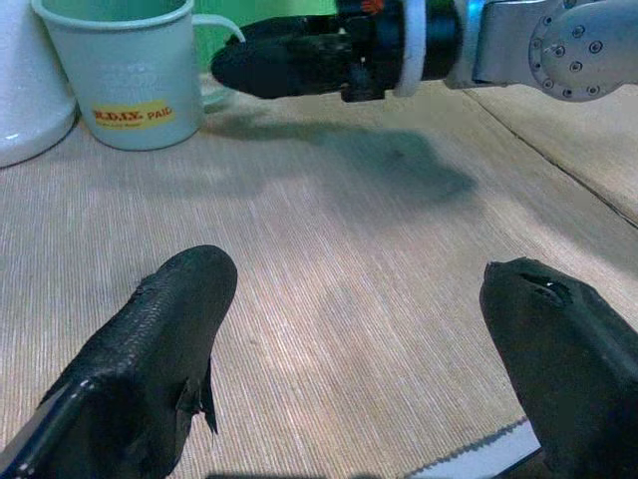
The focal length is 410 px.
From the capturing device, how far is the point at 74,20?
21.2 centimetres

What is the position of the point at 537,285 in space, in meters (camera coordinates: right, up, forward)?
(0.044, -0.009, 0.082)

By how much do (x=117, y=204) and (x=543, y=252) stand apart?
24.3 centimetres

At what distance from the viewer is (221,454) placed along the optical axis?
0.147 m

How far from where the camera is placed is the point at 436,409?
0.165 meters

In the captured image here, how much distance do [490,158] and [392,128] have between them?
0.074 meters

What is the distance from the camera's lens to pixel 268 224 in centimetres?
22.7

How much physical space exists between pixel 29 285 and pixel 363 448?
0.166 meters

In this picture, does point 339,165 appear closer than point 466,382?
No

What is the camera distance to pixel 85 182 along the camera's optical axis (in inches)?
9.34

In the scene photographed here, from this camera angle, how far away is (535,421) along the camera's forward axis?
79 millimetres

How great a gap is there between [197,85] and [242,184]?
0.078 metres

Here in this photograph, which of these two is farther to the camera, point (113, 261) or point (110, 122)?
point (110, 122)

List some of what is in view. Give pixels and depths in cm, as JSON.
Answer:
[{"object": "mug", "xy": [129, 74], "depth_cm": 23.0}]

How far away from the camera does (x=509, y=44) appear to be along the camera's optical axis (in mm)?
212

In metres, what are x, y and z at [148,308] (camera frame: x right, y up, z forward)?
(-0.030, -0.012, 0.069)

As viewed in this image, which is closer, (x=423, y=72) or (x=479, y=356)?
(x=479, y=356)

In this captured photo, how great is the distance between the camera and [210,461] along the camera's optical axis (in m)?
0.145
